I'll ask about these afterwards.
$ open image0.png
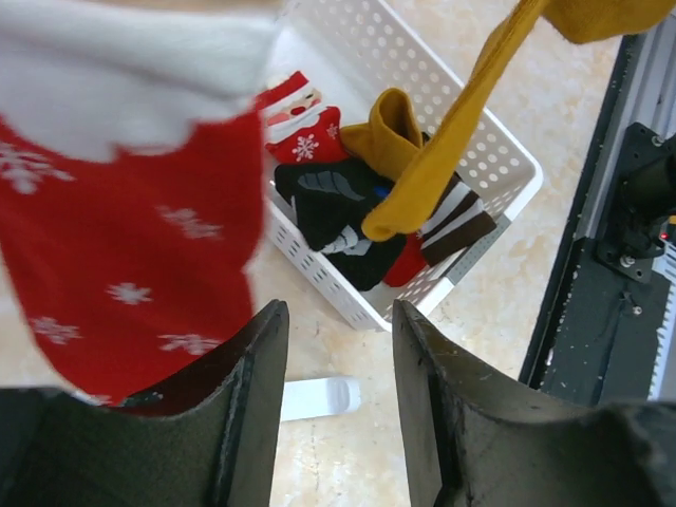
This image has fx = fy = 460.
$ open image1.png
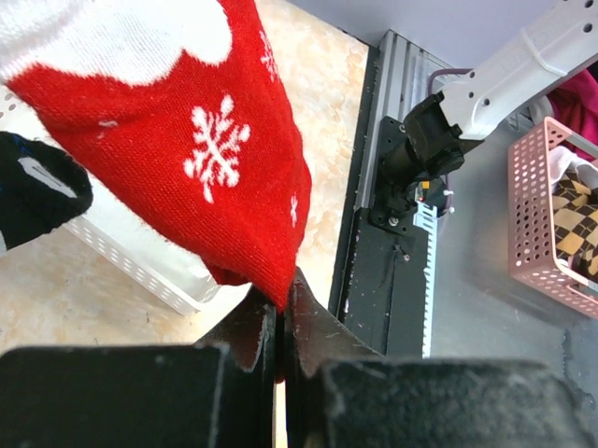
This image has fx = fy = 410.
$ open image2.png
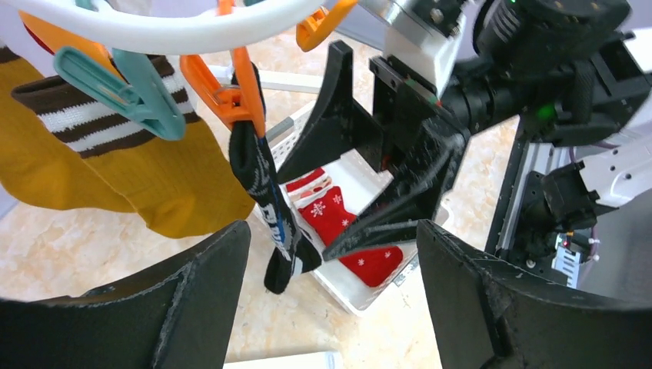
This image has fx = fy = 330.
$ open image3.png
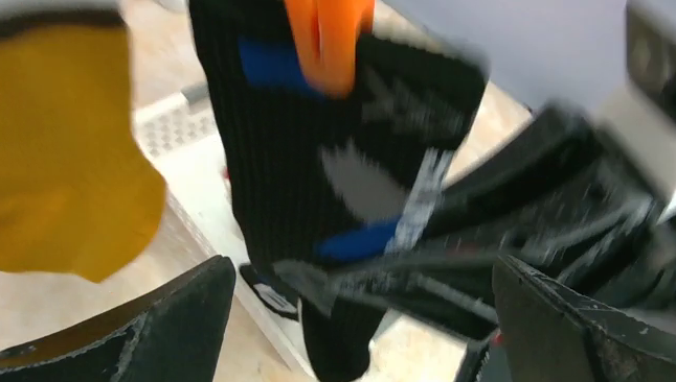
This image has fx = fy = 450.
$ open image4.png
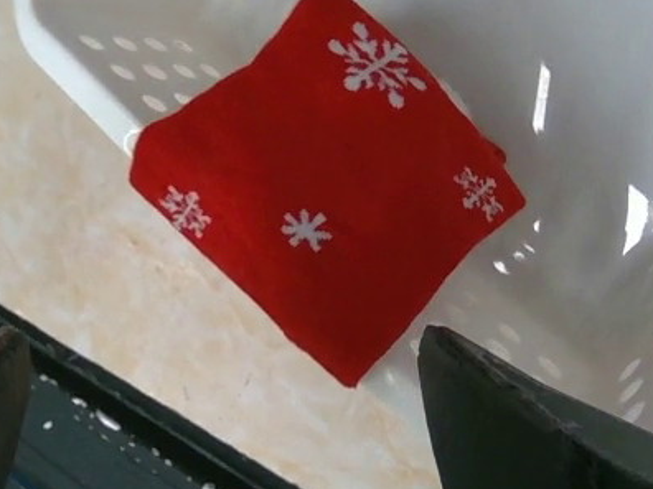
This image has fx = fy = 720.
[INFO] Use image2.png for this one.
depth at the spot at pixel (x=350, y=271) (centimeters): 51.7
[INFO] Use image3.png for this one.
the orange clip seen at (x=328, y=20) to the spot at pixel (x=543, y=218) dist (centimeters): 11.4
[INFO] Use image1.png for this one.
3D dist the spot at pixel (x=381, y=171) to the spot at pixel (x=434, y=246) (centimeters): 13.3
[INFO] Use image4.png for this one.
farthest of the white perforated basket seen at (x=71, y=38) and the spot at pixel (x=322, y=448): spot at pixel (x=322, y=448)
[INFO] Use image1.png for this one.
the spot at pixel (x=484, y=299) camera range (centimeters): 59.6
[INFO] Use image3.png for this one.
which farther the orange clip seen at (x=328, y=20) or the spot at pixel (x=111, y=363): orange clip seen at (x=328, y=20)
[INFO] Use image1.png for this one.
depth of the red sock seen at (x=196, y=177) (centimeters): 7.6
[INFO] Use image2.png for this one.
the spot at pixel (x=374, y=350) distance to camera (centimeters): 47.3
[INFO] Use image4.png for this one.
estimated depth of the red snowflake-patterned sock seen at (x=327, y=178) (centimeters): 17.4
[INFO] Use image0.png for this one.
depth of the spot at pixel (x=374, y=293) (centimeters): 40.7
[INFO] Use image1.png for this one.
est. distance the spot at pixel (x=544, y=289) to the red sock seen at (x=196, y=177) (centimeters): 69.0
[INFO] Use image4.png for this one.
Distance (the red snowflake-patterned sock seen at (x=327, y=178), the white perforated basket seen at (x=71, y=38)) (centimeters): 9.1
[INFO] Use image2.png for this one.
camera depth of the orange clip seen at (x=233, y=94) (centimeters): 14.5
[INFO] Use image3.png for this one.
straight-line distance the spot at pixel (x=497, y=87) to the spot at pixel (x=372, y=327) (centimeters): 65.9
